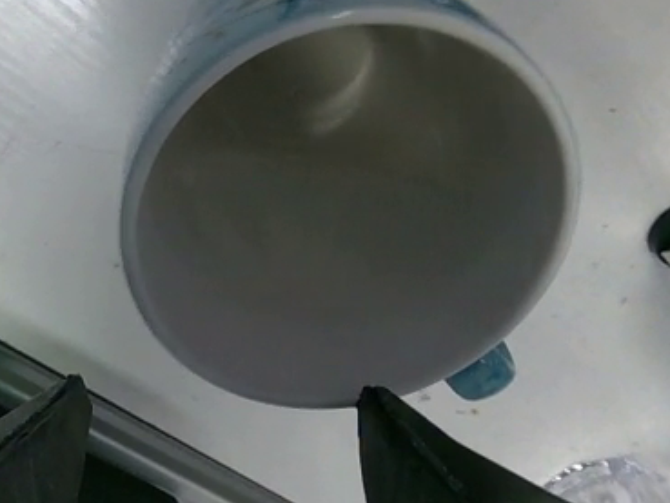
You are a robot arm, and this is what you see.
[request] What depth would a depth sensor at the camera report for point (x=213, y=393)? [inches]
[reply] About 11.0 in.
[request] What depth would a depth sensor at the camera report for point (x=610, y=485)? [inches]
[reply] About 13.4 in.
[request] What depth would a depth sensor at the camera report for point (x=78, y=26)? [inches]
[reply] About 7.9 in.
[request] What depth would a depth sensor at the camera report for point (x=364, y=59)? [inches]
[reply] About 8.2 in.
